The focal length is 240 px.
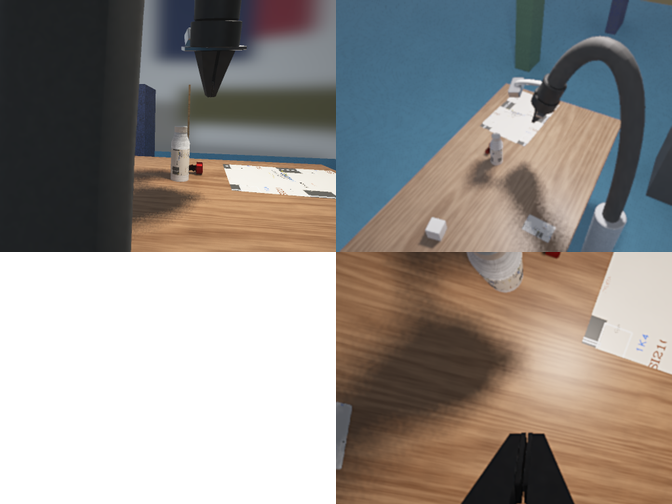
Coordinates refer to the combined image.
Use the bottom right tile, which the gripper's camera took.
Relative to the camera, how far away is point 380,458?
344 millimetres

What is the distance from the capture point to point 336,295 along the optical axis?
304mm

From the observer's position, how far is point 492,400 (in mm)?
311

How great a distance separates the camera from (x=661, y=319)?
0.263m

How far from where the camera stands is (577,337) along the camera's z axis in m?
0.281

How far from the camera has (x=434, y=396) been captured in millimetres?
318

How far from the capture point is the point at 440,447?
1.089 ft

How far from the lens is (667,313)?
26.1 cm
